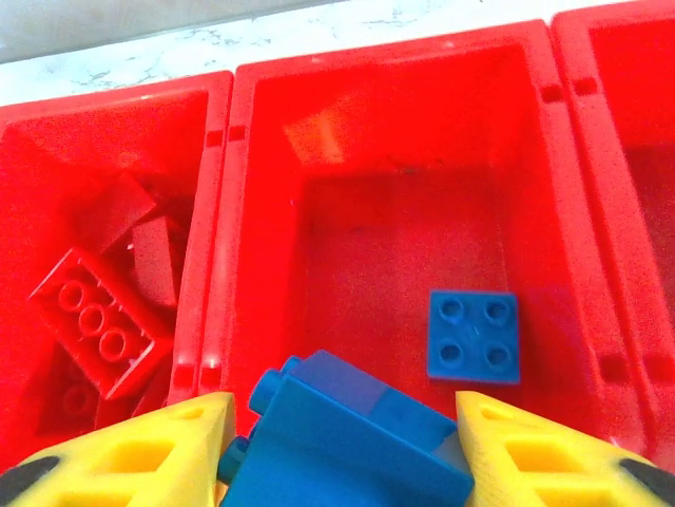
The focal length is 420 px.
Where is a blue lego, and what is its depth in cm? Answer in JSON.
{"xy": [471, 324], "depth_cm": 15.1}
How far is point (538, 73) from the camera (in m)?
0.141
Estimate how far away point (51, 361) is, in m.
0.200
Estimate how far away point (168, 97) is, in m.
0.175
